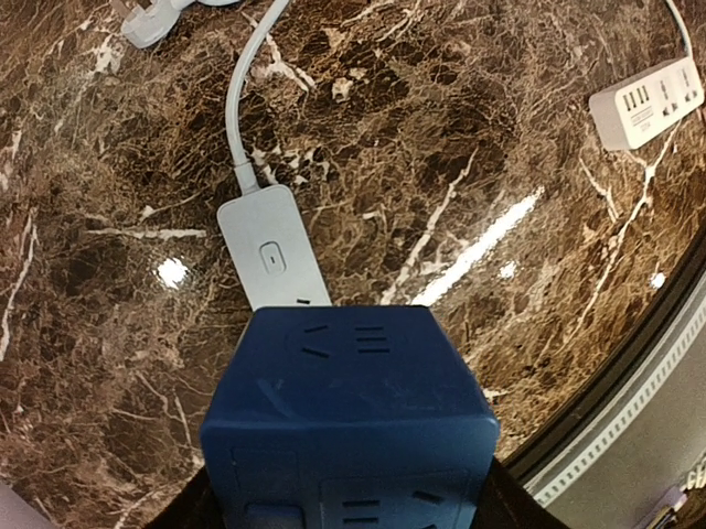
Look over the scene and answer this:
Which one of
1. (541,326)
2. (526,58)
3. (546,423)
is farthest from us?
(546,423)

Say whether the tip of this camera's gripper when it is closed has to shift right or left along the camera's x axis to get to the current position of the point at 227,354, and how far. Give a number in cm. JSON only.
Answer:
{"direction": "left", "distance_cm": 8.0}

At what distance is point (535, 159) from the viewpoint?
24.6cm

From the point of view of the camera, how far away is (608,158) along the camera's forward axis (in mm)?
256

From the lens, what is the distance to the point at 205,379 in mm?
245

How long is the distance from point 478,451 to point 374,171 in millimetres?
192

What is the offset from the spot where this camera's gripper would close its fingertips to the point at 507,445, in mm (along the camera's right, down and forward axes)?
(149, 111, 207)

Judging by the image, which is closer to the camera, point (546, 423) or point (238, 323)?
point (238, 323)

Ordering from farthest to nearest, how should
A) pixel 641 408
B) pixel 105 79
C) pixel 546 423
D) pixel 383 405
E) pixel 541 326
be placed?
pixel 641 408
pixel 546 423
pixel 541 326
pixel 105 79
pixel 383 405

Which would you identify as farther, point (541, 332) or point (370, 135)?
point (541, 332)

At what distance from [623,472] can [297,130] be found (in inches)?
21.49

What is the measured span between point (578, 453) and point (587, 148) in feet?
1.01

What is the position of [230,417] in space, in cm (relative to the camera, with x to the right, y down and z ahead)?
(-2.1, 2.8, 6.5)

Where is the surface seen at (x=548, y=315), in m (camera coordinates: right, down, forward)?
(0.167, 0.040, 0.275)

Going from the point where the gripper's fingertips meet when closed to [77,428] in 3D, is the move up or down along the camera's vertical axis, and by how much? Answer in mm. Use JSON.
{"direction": "down", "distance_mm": 79}

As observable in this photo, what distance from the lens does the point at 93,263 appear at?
0.22m

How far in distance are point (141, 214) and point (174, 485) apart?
22.2cm

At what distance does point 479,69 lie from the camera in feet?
0.74

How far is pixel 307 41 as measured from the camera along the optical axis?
0.684ft

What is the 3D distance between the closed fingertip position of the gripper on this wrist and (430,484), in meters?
0.03

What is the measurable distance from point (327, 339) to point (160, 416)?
0.726 ft

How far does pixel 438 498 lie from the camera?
69 mm

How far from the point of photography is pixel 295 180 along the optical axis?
8.91 inches

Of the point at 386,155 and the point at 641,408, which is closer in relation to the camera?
the point at 386,155

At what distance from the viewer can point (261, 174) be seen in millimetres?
223

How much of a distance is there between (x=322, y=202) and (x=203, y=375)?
0.14 meters

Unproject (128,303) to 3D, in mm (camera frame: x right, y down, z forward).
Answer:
(-144, 25, 226)
